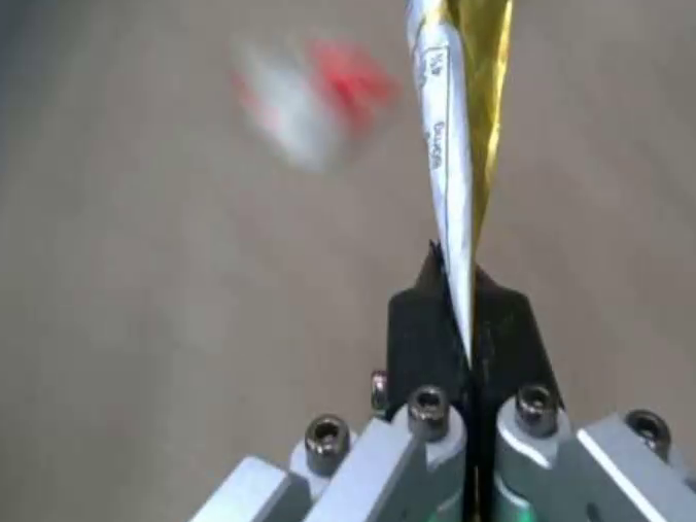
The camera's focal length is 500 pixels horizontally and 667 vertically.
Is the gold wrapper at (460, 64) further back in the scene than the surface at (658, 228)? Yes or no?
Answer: No.
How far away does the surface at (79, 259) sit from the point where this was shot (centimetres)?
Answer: 56.7
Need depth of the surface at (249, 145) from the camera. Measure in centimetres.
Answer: 54.3
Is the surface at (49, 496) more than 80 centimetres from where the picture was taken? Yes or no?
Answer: No.
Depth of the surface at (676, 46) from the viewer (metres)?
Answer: 0.396
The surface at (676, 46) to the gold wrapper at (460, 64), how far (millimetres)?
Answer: 389
